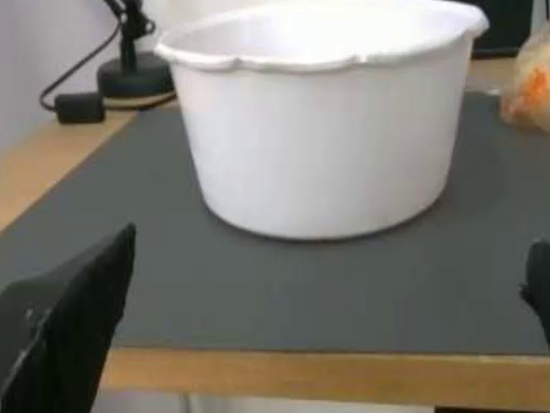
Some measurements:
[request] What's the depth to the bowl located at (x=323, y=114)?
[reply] about 292 millimeters
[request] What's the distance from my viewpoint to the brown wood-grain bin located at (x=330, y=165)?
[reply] The camera can't see the brown wood-grain bin from here.
